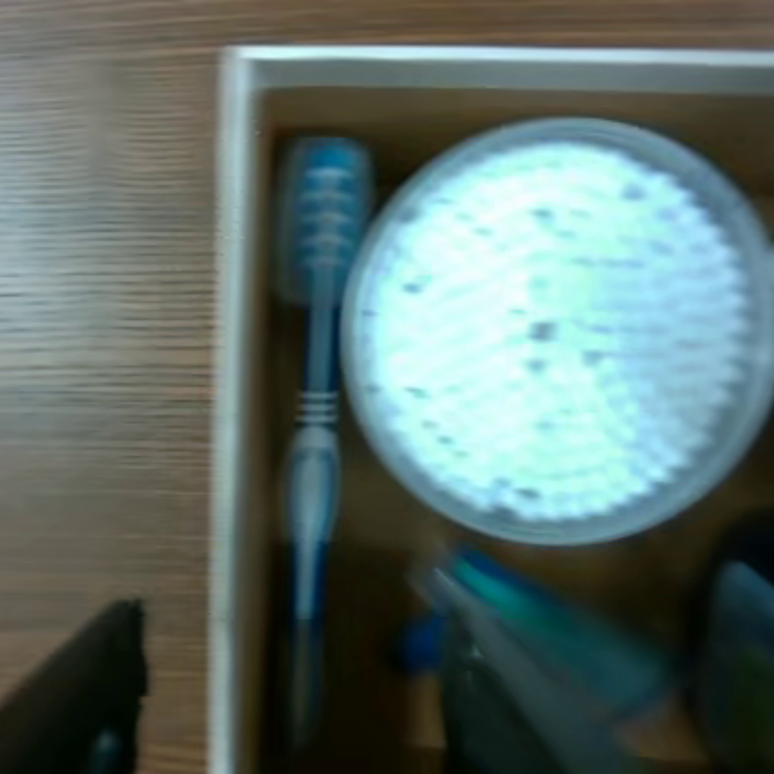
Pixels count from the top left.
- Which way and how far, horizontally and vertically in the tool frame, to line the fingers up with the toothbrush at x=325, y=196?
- right 0.007 meters, up 0.043 meters
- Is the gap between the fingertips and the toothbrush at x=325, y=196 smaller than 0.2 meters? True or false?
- true
